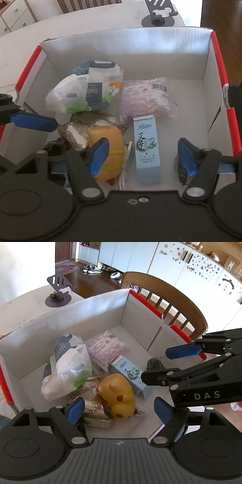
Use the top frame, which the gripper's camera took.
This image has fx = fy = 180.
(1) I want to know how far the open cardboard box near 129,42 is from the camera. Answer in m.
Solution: 0.249 m
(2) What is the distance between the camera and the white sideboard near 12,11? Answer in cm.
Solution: 83.3 cm
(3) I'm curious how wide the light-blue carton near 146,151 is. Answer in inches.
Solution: 1.2 in
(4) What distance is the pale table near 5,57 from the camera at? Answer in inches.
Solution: 17.8 in
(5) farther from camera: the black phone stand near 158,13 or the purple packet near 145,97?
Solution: the black phone stand
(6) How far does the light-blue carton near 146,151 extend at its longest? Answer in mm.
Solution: 91 mm
